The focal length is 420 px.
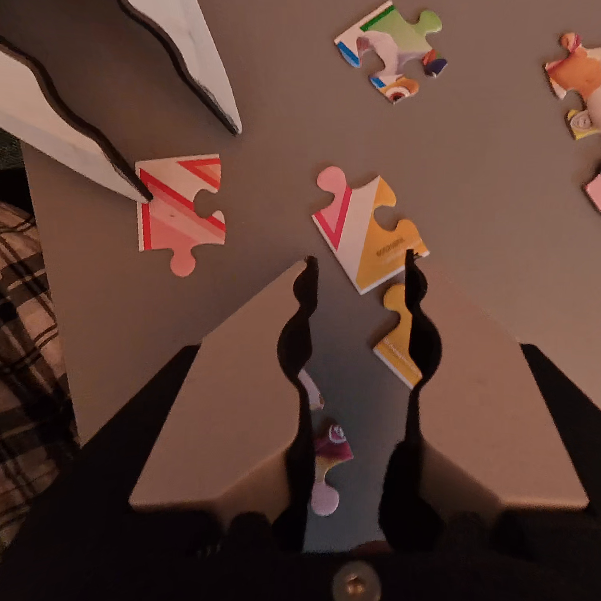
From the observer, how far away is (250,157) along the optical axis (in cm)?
17.5

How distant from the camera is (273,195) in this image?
0.564 ft

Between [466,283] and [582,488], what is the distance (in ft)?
0.356

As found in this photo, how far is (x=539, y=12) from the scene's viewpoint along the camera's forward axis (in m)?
0.171

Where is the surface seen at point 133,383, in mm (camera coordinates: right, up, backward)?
(-60, -31, -166)

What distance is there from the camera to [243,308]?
108mm

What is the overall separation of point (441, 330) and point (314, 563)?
0.190 feet

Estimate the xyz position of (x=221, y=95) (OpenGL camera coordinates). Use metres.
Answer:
(-0.027, 0.074, -0.156)

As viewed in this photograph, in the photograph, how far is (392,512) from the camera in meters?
0.149

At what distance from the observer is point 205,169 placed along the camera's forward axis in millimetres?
176

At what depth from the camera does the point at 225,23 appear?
184 mm

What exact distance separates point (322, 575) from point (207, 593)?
0.044 ft

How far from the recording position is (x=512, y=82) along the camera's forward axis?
0.168 metres

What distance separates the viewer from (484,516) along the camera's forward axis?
60 mm

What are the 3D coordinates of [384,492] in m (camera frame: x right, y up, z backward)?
(0.032, -0.071, -0.151)
